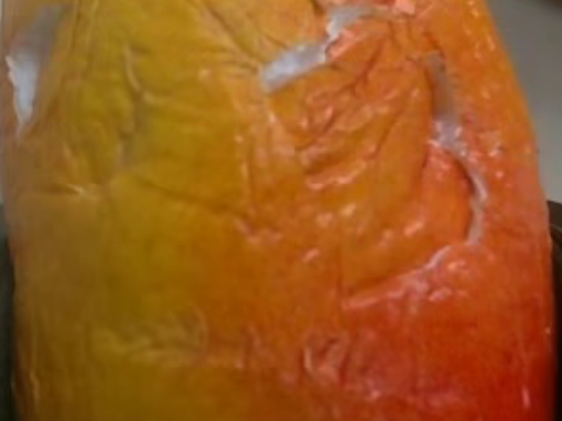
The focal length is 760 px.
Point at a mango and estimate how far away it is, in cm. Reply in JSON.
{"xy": [270, 211], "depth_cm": 5.8}
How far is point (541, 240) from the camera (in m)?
0.067
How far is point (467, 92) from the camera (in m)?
0.065
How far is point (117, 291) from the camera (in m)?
0.060
